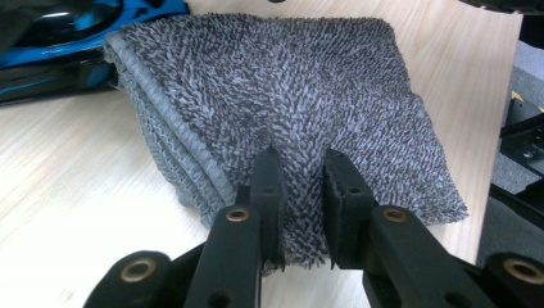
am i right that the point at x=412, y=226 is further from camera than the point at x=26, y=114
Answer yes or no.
no
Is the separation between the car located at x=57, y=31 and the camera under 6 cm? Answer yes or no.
no
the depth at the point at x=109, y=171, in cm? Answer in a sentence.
I'd estimate 12.3 cm.
